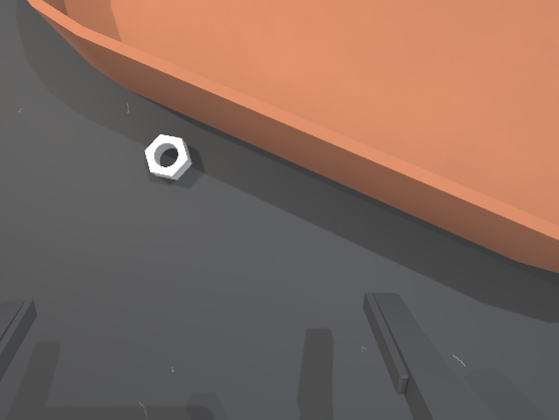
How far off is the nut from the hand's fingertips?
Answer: 8.1 cm
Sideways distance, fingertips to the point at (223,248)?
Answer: 0.6 cm to the right
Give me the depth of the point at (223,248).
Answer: 18.6 cm
